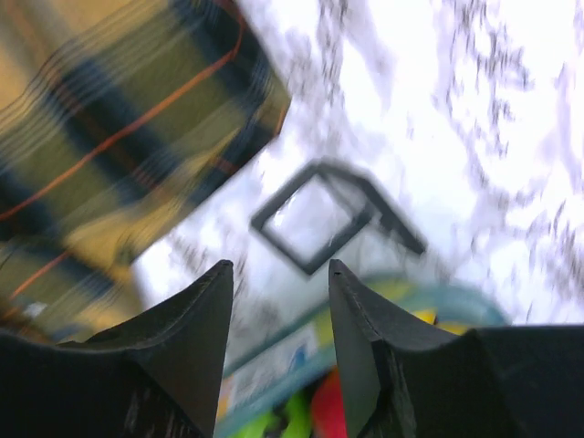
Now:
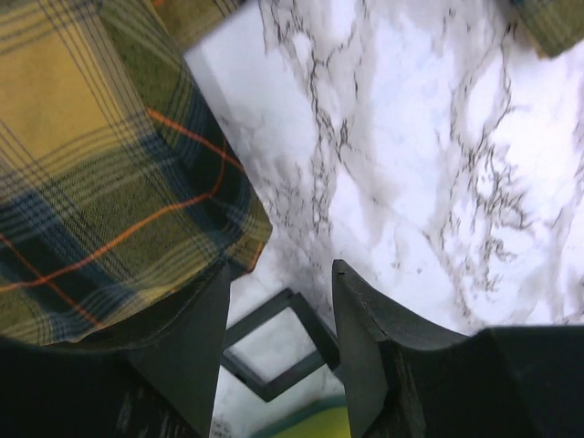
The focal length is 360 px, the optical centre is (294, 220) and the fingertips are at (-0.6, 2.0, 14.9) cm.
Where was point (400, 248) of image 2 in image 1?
[410, 115]
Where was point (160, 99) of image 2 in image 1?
out of view
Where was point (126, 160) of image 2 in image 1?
[161, 26]
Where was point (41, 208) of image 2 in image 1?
[99, 73]
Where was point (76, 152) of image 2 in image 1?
[122, 20]
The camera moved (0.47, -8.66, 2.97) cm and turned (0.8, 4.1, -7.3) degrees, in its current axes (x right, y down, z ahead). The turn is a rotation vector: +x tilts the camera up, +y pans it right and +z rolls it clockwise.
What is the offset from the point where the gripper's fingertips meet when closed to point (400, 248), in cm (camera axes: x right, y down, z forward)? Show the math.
Same point in image 1: (410, 115)
Lens distortion: small
Without the rotation = (410, 115) rotated by (-0.8, -4.1, 7.3) degrees = (394, 136)
Shift in y = 136 - 248 = -112 px
Pixels from centre = 136 - 220 = -84 px
Depth = (focal length × move down - pixels from centre × move ahead) / shift = (360 × (-8.66) - (-84) × 2.97) / (-112) = (-3117.6 - (-249.48)) / (-112) = -2868.12 / (-112) = 25.6 cm
Right of the camera = (x - centre x) × depth / focal length = (400 - 294) × 25.6 / 360 = 7.5 cm
Down from the camera = (y - centre y) × depth / focal length = (248 - 220) × 25.6 / 360 = 2.0 cm
From the fingertips = (right, down, depth) - fingertips = (7.5, 2.0, 25.6) - (-0.6, 2.0, 14.9) = (8.1, 0.0, 10.7) cm
Would closing now pinch that exact spot? no
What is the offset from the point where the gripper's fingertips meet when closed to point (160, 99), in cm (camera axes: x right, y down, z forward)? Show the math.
Same point in image 1: out of view, so can't triangulate
Depth by eye ≈ 15.2 cm
Right of the camera = (x - centre x) × depth / focal length = (160 - 294) × 15.2 / 360 = -5.7 cm
Down from the camera = (y - centre y) × depth / focal length = (99 - 220) × 15.2 / 360 = -5.1 cm
From the fingertips = (right, down, depth) - fingertips = (-5.7, -5.1, 15.2) - (-0.6, 2.0, 14.9) = (-5.1, -7.1, 0.3) cm
Would closing now pinch that exact spot? no
